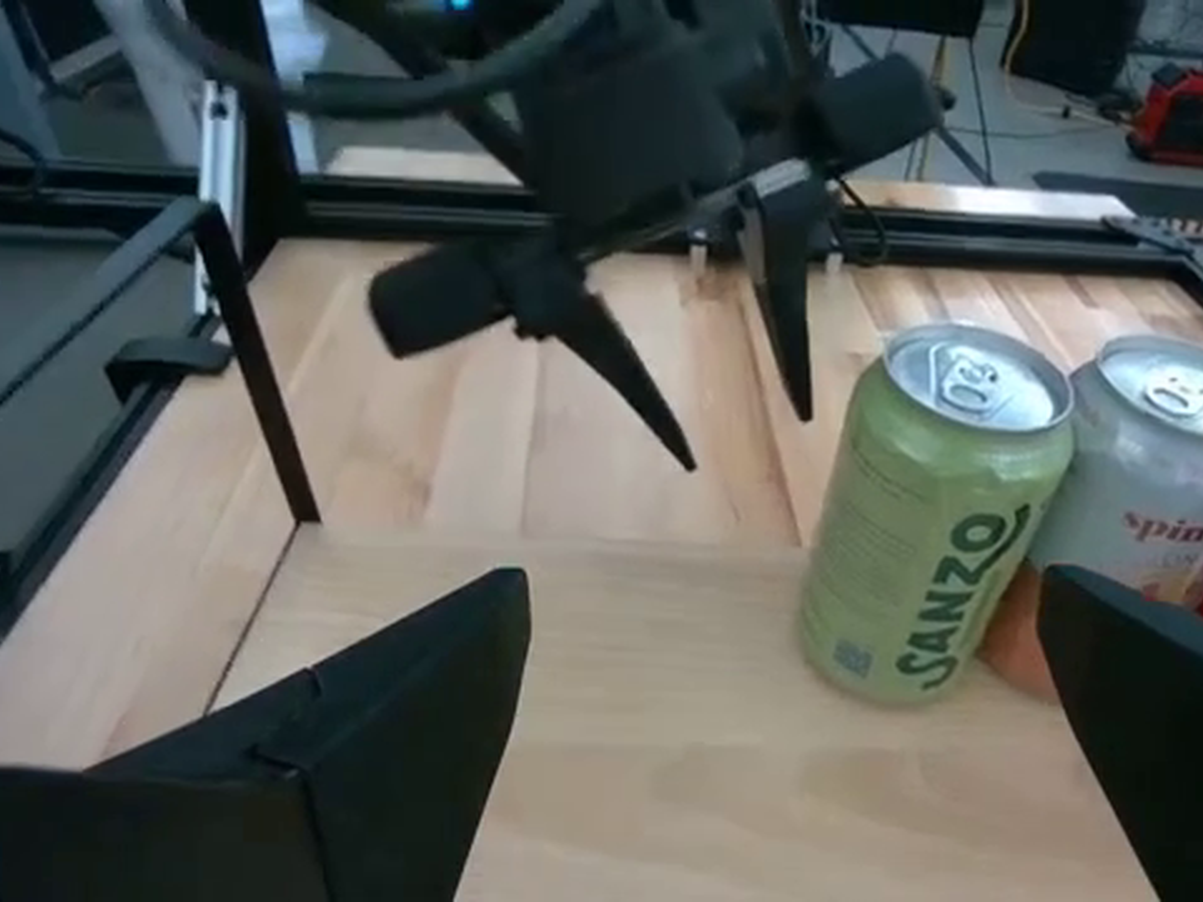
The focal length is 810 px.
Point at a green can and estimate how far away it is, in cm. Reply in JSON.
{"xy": [956, 452], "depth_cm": 22.1}
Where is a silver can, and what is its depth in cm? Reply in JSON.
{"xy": [1179, 414], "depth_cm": 23.5}
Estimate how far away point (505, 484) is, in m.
0.420
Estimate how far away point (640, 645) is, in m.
0.307
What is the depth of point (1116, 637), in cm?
8.9
